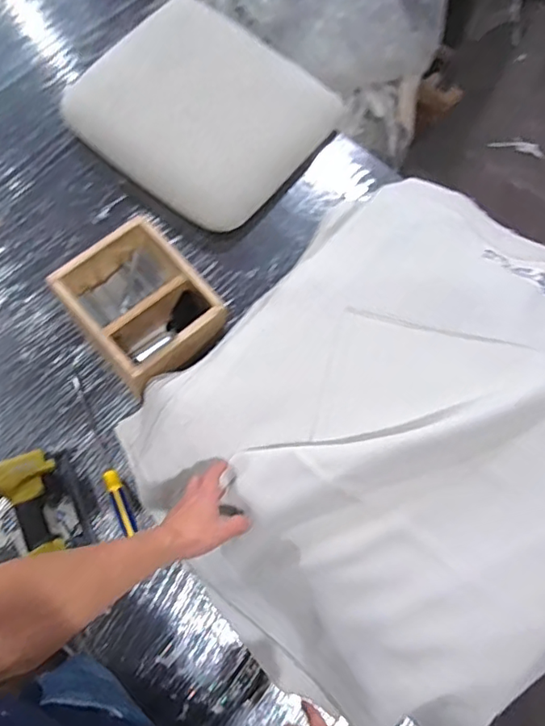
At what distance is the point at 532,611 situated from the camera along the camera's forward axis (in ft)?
2.21

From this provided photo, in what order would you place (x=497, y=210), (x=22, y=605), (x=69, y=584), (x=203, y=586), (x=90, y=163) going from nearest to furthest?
(x=22, y=605) < (x=69, y=584) < (x=203, y=586) < (x=90, y=163) < (x=497, y=210)

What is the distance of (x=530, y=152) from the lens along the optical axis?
7.050 feet

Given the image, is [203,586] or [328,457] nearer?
[328,457]

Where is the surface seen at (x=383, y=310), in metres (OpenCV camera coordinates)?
(0.155, -0.073, 0.765)

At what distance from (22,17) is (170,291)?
2.528 ft

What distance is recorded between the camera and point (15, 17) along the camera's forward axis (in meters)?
1.16

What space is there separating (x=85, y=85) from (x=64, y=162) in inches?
5.79

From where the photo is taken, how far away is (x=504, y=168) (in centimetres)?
212.9

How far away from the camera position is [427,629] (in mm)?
672

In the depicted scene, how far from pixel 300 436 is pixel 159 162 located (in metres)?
0.60

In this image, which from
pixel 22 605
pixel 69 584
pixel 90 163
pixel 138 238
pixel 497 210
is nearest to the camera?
pixel 22 605

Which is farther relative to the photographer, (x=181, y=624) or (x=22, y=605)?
(x=181, y=624)

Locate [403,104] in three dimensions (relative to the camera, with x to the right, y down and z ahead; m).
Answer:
(0.428, -0.847, 1.830)

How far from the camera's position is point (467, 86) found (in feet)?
7.25

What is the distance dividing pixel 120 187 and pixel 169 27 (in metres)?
0.34

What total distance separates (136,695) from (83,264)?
66.4cm

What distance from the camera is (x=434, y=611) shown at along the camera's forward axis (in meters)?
0.67

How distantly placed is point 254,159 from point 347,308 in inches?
15.90

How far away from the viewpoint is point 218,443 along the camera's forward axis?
0.73 meters

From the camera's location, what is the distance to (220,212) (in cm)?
100.6

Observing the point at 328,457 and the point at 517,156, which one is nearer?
the point at 328,457

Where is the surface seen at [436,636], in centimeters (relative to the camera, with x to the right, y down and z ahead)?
(20.7, 34.8, 66.9)
